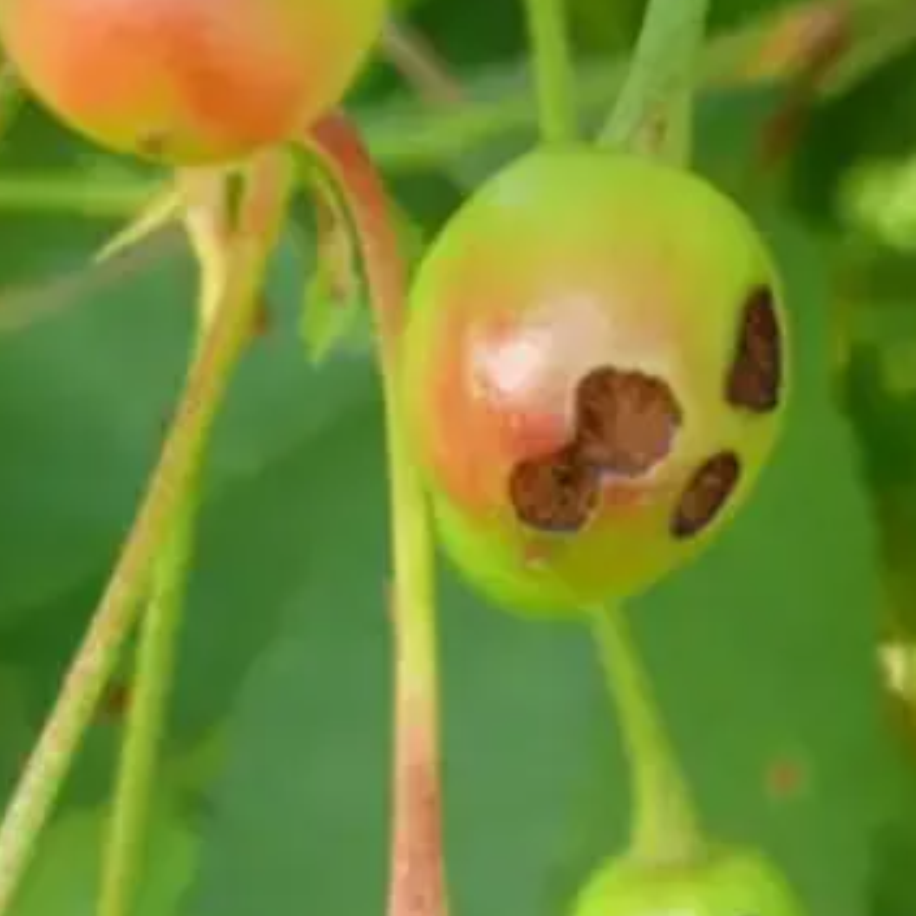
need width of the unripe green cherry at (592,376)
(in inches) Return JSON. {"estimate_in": 0.4}
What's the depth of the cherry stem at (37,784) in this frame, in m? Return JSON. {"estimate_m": 0.148}
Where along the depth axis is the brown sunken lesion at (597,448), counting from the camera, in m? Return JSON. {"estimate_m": 0.130}
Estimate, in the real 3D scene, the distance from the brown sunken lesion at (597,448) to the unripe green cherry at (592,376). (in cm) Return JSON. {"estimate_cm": 0.2}
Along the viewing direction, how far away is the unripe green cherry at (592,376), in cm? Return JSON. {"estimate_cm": 12.9}
